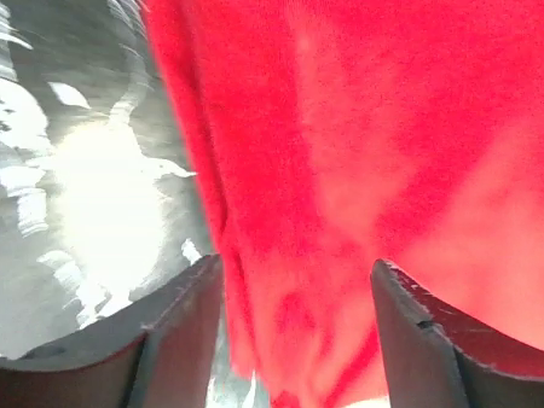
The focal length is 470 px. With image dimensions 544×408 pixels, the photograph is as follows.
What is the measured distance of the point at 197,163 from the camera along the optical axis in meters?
0.20

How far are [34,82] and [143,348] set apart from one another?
0.15 m

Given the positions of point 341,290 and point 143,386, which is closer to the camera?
point 143,386

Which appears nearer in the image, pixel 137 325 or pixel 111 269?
pixel 137 325

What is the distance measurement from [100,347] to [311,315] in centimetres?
14.1

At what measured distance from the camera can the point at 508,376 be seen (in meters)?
0.06

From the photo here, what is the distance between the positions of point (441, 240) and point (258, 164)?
0.279 ft

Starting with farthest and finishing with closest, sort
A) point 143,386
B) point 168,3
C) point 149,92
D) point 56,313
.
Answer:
point 56,313 > point 149,92 > point 168,3 > point 143,386

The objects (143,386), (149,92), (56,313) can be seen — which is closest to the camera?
(143,386)

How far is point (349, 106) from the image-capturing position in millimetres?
184

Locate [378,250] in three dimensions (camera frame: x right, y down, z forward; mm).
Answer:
(46, 20, 199)

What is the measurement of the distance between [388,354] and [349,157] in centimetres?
8.7

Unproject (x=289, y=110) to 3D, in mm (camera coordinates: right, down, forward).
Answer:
(7, -36, 184)

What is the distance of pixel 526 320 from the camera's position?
0.708ft

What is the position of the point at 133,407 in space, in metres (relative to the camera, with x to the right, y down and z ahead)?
(-0.022, 0.032, 0.075)

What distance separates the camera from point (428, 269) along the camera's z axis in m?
0.20

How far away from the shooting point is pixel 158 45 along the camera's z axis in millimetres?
184

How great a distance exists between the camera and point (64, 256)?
0.21 meters

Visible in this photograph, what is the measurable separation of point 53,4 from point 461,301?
0.681ft

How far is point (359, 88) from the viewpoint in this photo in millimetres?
182

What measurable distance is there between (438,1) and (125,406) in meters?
0.17

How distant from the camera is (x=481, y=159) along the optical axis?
0.622ft

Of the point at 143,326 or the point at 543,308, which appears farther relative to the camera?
the point at 543,308
